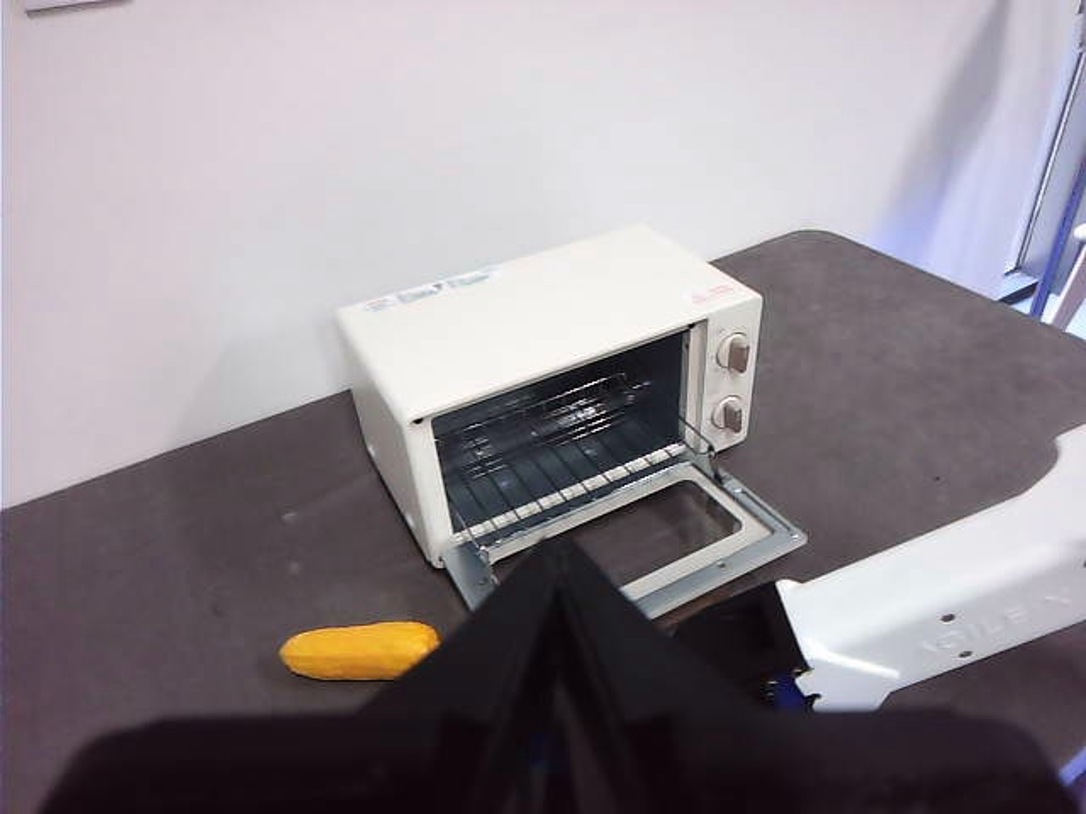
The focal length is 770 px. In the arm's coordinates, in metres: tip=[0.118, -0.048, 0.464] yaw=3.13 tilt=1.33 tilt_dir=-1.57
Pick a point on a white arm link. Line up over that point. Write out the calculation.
White arm link: at (951, 613)
Spot straight below the gripper: below the image
Error right in the image ≈ 0.191 m
Error up in the image ≈ 0.184 m
Image right, in the arm's axes = (cos(yaw), sin(yaw)) = (cos(3.13), sin(3.13)) = (-1.000, 0.012)
Image up, in the arm's axes = (-sin(yaw), cos(yaw)) = (-0.012, -1.000)
Move = error right × image right + error up × image up = 0.191 × (-1.000, 0.012) + 0.184 × (-0.012, -1.000) = (-0.193, -0.182) m
Target = tip + move = (0.118, -0.048) + (-0.193, -0.182) = (-0.075, -0.230) m
Length of the move = √((-0.193)² + (-0.182)²) = 0.265 m
Lined up already (within 0.02 m)? 0.265 ≥ 0.02, so no
